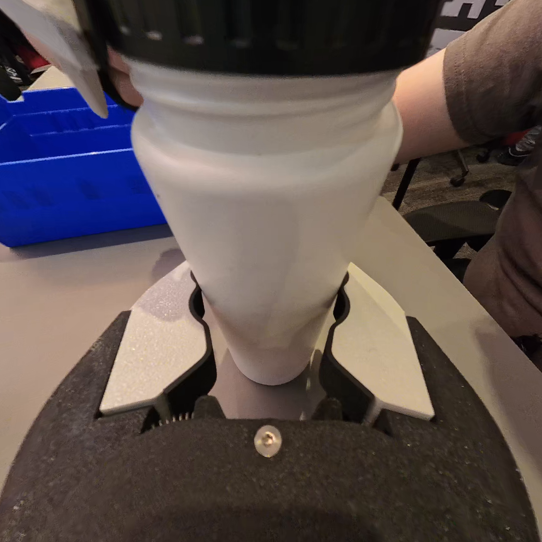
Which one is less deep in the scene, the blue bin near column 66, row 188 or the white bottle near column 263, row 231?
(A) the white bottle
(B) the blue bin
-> A
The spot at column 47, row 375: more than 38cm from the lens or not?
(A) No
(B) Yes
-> A
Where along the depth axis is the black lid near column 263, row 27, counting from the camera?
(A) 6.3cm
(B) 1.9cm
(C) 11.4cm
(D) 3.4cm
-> D
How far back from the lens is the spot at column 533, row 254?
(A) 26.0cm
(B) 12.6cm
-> A
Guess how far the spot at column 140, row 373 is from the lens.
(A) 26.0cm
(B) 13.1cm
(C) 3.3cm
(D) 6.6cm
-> D
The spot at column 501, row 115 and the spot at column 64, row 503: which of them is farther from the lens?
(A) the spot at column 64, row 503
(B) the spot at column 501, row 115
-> B
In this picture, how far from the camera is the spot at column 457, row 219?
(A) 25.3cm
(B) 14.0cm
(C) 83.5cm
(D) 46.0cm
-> D
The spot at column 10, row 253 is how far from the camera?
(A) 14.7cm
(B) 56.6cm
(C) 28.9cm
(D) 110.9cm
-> C
